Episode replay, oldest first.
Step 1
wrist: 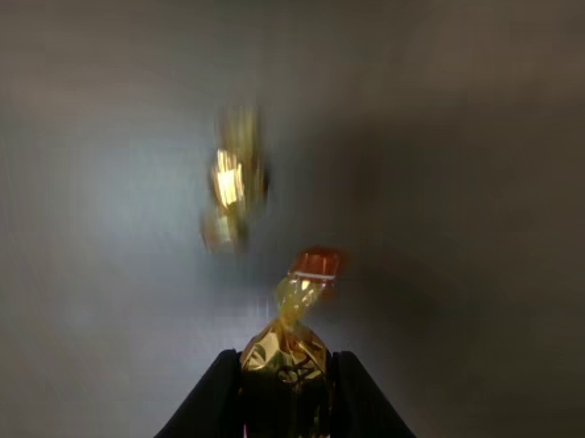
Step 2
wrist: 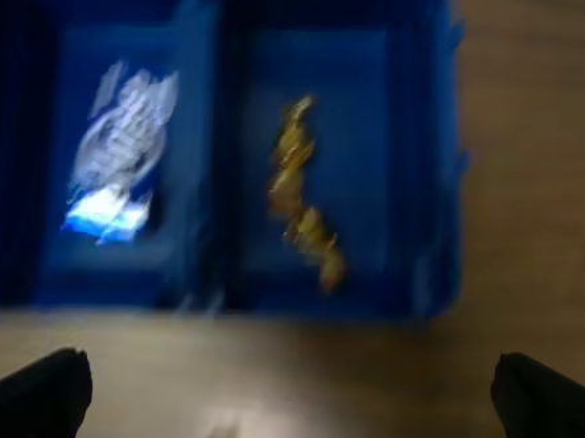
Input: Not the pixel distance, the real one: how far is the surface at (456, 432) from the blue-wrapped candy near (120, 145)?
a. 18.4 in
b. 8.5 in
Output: b
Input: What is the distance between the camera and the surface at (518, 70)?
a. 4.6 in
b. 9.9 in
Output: b
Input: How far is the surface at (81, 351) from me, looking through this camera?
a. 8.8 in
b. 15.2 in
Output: a
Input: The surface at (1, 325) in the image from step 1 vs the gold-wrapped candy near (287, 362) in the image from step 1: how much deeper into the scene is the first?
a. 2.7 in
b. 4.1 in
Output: b
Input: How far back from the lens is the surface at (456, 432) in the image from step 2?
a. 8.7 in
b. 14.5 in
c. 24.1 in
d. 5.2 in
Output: a
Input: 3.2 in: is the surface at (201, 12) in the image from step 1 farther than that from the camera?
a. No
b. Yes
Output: b
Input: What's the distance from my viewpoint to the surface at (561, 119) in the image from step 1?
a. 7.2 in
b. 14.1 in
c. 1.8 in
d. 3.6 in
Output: a
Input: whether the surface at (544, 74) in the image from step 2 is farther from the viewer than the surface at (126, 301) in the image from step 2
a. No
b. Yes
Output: b
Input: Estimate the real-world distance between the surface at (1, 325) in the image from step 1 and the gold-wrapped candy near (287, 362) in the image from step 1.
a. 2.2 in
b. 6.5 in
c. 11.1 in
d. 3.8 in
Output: b
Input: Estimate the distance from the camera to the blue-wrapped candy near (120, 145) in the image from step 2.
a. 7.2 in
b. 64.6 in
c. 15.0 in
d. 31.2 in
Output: a
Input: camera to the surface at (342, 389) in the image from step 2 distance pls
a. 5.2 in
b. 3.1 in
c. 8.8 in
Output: c
